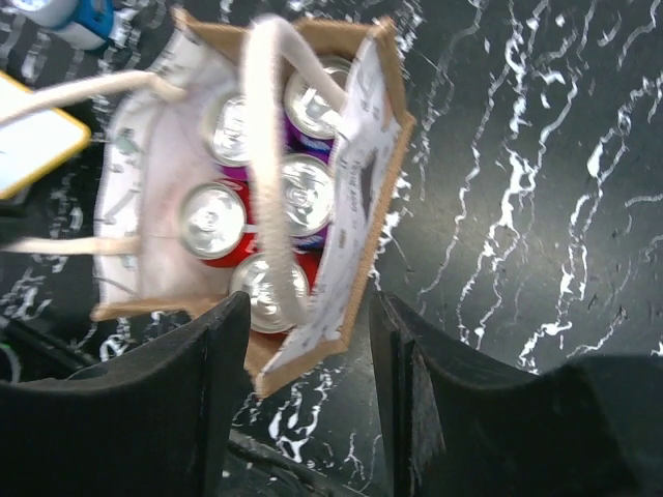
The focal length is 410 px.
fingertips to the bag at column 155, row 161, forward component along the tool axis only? Looks like 5.9 inches.
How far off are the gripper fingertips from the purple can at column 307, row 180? Something like 5.1 inches.
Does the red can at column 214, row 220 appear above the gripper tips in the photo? Yes.
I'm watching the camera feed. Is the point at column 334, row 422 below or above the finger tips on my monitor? In the photo, the point at column 334, row 422 is below the finger tips.
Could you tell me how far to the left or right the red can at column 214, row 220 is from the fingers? Should be 2.8 inches to the left.
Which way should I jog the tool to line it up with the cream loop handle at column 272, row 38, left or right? Going by the photo, left.
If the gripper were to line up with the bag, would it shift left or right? My answer: left.
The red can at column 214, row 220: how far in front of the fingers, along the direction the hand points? 4.5 inches ahead.
